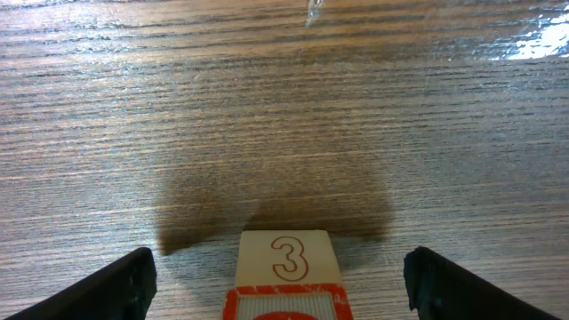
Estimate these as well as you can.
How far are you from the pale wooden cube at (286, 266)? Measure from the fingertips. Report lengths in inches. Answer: roughly 0.5 inches
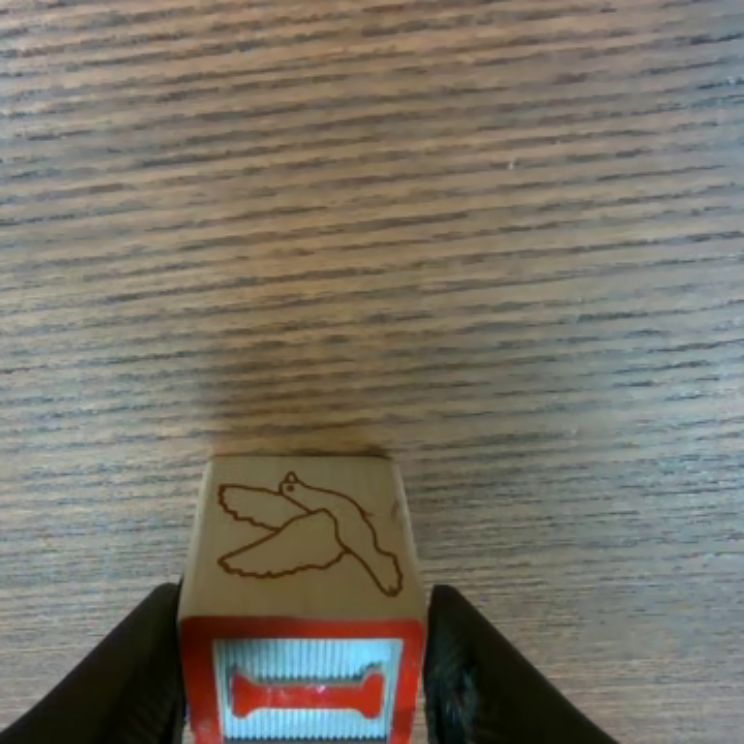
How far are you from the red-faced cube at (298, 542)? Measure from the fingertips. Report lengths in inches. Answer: roughly 0.6 inches
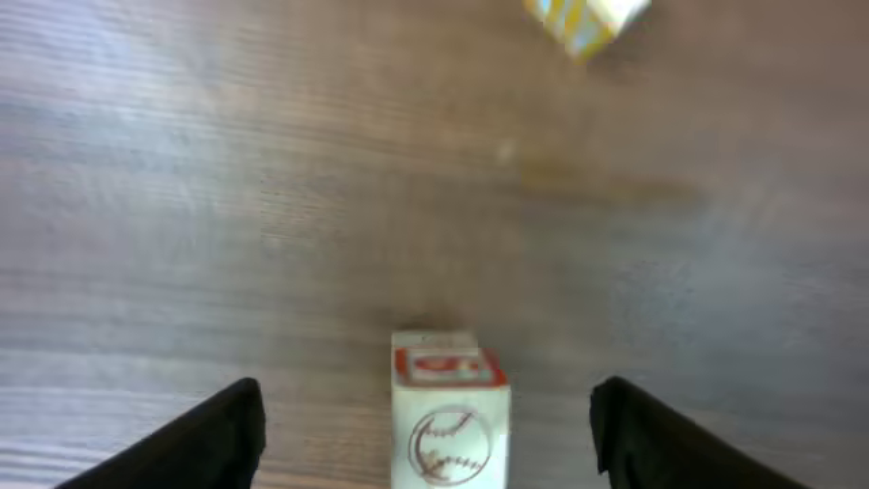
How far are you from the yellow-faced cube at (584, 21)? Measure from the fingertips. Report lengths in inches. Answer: roughly 4.9 inches
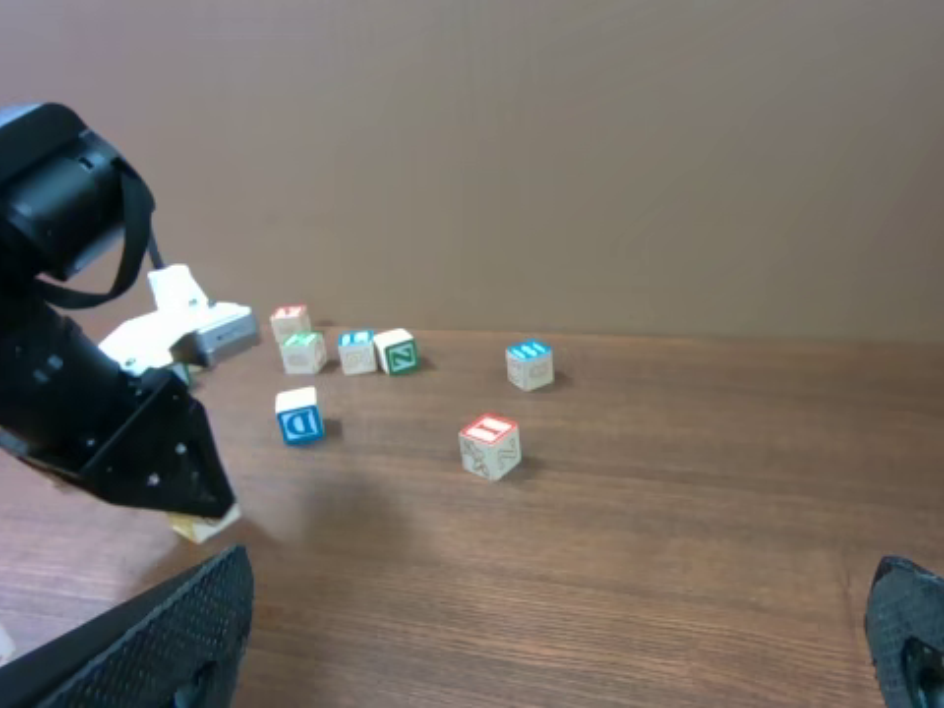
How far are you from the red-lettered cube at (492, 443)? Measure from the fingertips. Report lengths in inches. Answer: roughly 12.7 inches
